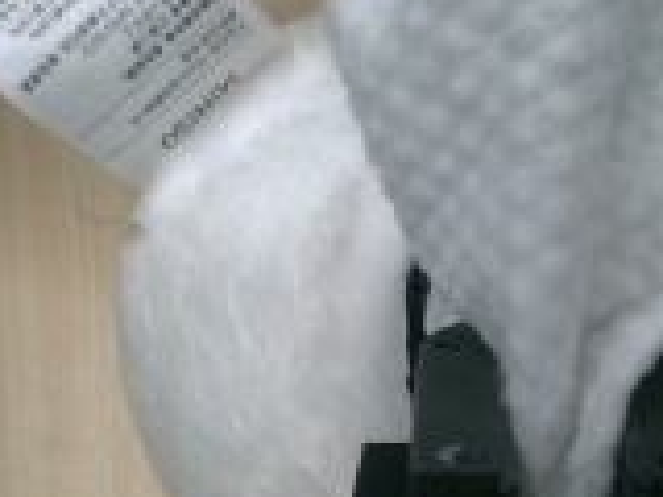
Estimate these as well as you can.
Is pixel column 511, row 403 nearer the camera than pixel column 93, row 316, or is it the reverse?
Answer: pixel column 511, row 403
Can you tell how far pixel column 457, row 296 is from the camera (meters)? Number only.
Answer: 0.10
depth from camera for pixel column 412, row 14
Report lengths in meters. Number only.
Answer: 0.09
Give me the depth of pixel column 611, row 155. Report lengths in meters. Number only.
Answer: 0.09
How far away does pixel column 594, row 341 sit from the point where this was shot (meters)? Number only.
Answer: 0.09
Say the depth of pixel column 271, row 441. Report lengths in meters. Number only.
Answer: 0.13
